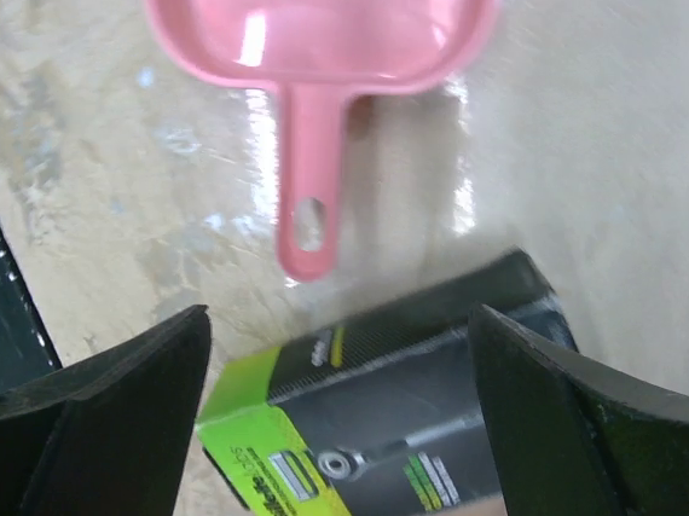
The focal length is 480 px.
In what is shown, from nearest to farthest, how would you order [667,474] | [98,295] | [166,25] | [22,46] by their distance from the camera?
[667,474]
[166,25]
[22,46]
[98,295]

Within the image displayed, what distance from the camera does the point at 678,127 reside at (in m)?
0.21

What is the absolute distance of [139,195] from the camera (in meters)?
0.25

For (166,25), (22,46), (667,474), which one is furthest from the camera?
(22,46)

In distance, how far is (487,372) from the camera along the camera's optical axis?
128 mm

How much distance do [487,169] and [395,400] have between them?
0.384ft

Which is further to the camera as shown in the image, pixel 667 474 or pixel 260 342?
pixel 260 342

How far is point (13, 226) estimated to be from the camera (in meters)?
0.26

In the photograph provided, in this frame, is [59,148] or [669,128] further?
[59,148]

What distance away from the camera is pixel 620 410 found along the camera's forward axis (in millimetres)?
74

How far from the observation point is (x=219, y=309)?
10.60 inches

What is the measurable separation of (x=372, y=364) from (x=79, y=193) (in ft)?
0.58

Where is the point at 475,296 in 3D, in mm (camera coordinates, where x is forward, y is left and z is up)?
(218, -60, -18)

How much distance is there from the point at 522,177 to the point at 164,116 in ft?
0.58

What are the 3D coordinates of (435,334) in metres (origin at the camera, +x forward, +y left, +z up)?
(0.207, -0.040, -0.033)

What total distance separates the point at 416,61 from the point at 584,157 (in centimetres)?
9.1

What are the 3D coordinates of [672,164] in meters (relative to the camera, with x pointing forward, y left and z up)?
(0.219, -0.152, 0.043)

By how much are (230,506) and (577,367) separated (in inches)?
11.84

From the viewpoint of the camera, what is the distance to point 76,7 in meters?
0.22

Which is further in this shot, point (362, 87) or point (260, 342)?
point (260, 342)

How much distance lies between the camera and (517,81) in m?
0.21

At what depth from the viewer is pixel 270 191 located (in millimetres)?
241

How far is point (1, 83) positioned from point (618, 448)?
0.949 ft
